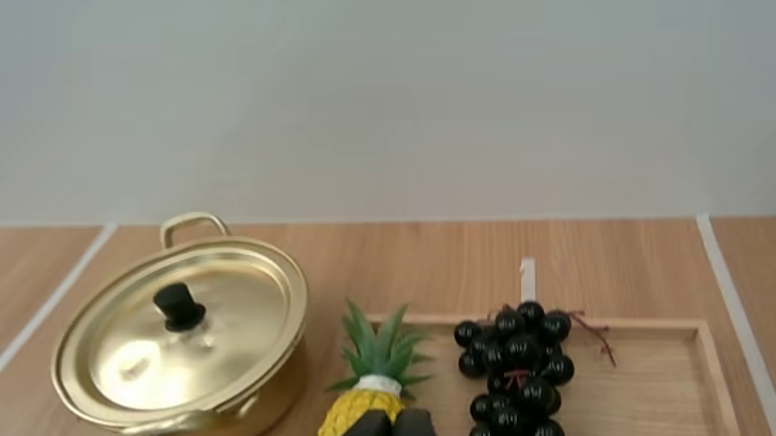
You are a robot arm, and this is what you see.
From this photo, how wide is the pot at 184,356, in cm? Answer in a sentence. The span of the pot at 184,356 from edge to edge is 16.2 centimetres.
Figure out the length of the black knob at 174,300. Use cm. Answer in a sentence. The longest side of the black knob at 174,300 is approximately 3.3 centimetres.
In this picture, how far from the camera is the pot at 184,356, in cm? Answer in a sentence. From the lens, the pot at 184,356 is about 35.5 centimetres away.
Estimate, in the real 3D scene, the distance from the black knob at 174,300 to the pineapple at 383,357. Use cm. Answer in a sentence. The segment joining the black knob at 174,300 and the pineapple at 383,357 has a length of 14.1 centimetres.
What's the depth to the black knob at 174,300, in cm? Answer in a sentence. In this image, the depth of the black knob at 174,300 is roughly 35.7 centimetres.
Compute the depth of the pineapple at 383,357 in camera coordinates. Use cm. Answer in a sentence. The pineapple at 383,357 is at a depth of 36.3 centimetres.
